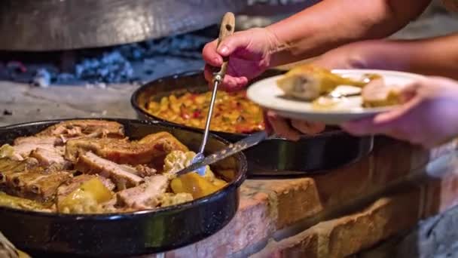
Along the optical axis, what's the offset from pixel (64, 148) to pixel (401, 162) (meters)? Leave out the unit. 0.53
Along the optical axis, what's the offset from the white ceramic plate at (327, 116) to the roasted meat slice at (128, 148) (meters)? Leave out the unit. 0.37
Could you estimate how far pixel (311, 18) is from the camera (meters)? Leave out the unit. 1.99
How far away from the viewer does pixel (349, 174) sit (meters)? Leave out the unit. 2.19
Based on this photo, what's the distance between the white ceramic plate at (327, 116) and the roasted meat slice at (128, 148) (meters)? Leave out the unit. 0.47
How far do you reckon pixel (64, 148) is from pixel (349, 174) (meters)? Leave out the unit. 0.61
